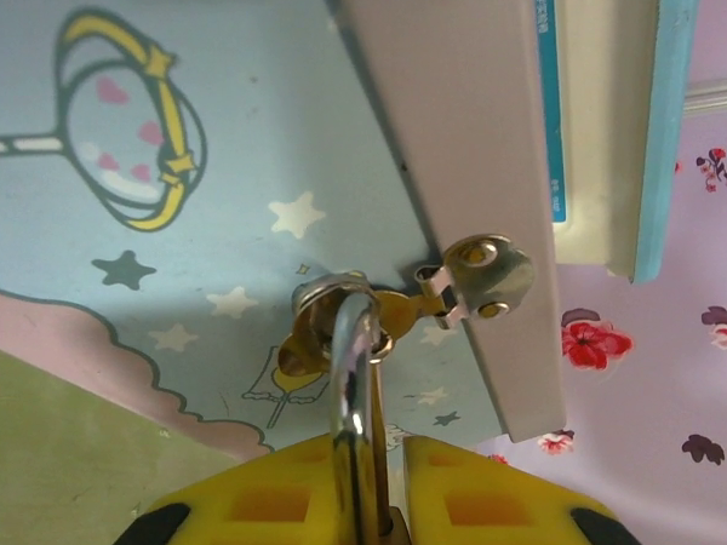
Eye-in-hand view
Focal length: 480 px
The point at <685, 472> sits 56 centimetres from the camera.
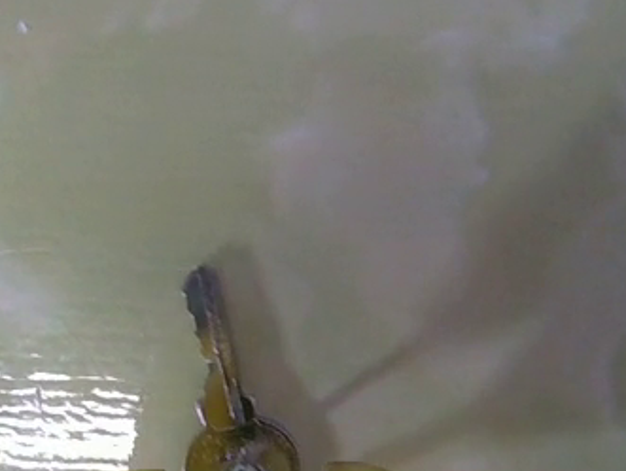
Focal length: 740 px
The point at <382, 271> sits 10 centimetres from the camera.
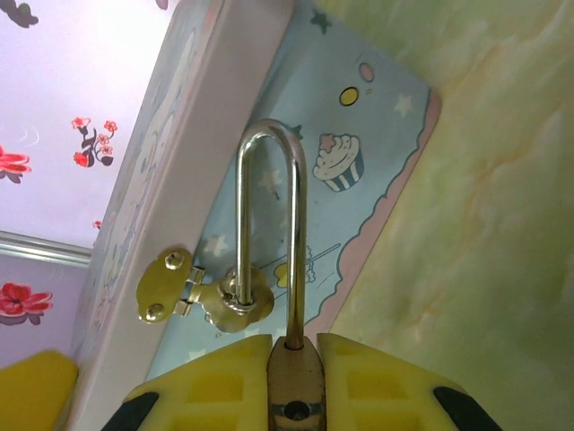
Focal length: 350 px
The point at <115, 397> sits 10 centimetres from the camera.
